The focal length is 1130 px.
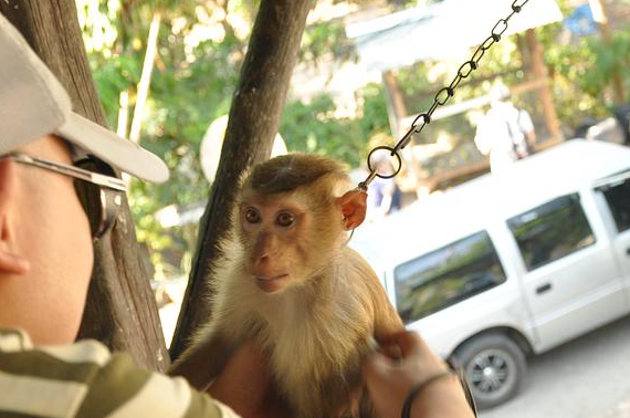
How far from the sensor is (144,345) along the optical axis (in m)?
2.16

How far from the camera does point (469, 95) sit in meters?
12.9

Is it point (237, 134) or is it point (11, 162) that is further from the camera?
point (237, 134)

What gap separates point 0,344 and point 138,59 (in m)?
8.84

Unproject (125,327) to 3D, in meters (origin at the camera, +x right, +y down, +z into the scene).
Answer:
(-0.35, 0.22, 2.11)

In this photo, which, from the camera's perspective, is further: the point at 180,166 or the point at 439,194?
the point at 180,166

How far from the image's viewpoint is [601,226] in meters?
8.25

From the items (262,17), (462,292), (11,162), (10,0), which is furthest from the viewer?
(462,292)

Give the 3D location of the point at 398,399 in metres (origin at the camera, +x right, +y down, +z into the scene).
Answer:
(0.09, 0.21, 1.26)

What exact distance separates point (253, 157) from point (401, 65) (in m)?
9.05

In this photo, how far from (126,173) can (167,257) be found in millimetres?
11839

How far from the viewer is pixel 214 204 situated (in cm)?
244

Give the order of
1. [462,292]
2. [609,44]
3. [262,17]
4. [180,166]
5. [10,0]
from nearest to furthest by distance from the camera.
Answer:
[10,0]
[262,17]
[462,292]
[180,166]
[609,44]

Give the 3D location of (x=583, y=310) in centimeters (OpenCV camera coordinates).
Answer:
(199, 75, 837)

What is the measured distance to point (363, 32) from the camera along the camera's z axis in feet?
40.3

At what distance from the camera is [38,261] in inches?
36.4

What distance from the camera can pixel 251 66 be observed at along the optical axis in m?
2.50

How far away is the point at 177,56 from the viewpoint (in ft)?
41.5

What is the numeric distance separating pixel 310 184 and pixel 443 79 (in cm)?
1113

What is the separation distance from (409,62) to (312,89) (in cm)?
511

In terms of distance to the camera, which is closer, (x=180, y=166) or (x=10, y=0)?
(x=10, y=0)

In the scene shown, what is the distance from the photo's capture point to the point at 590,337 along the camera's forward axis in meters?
9.16

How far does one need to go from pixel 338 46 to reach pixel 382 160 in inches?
494
